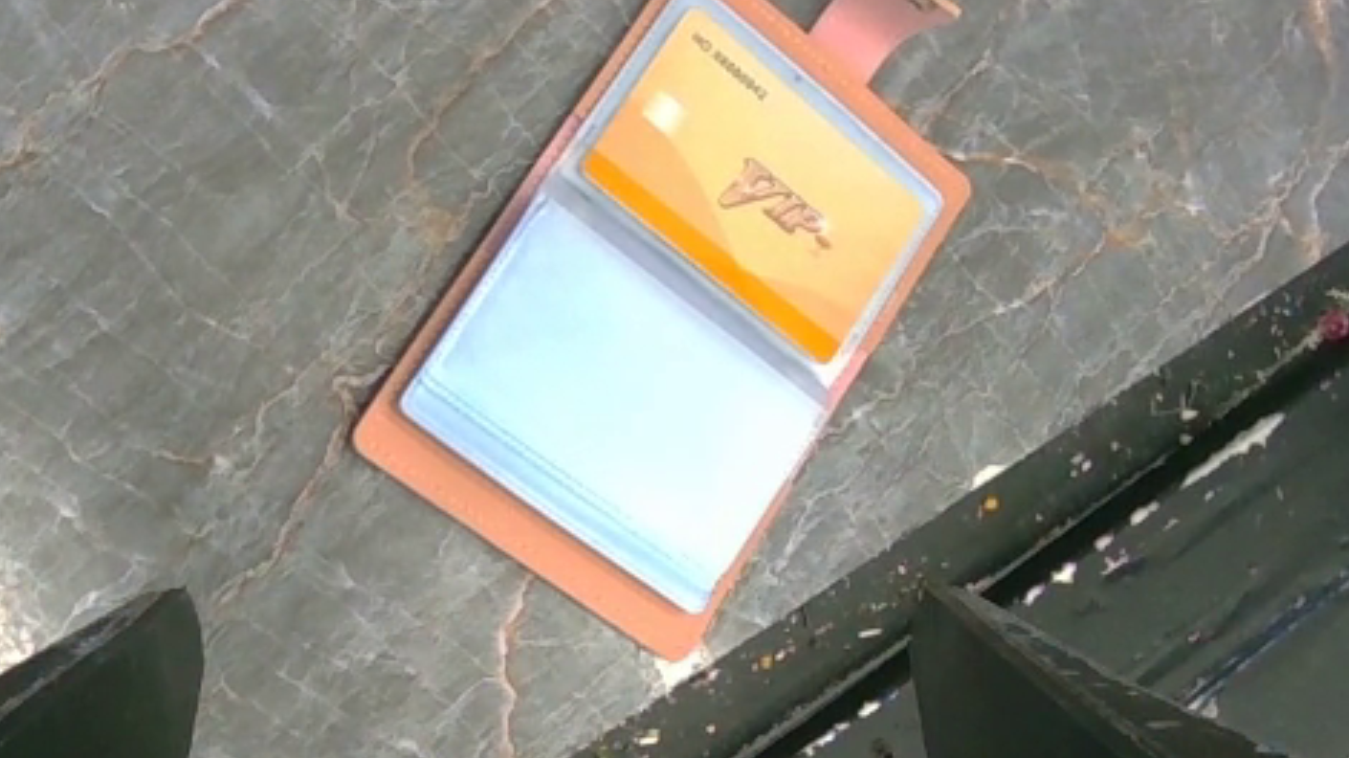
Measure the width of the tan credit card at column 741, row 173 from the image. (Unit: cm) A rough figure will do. 5 cm.
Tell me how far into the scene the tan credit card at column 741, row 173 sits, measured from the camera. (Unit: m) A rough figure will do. 0.32 m.
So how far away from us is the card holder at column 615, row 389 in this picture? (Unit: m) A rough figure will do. 0.31 m.
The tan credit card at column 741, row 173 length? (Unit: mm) 85 mm.
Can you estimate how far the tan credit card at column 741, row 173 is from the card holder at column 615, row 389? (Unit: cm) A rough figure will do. 7 cm.
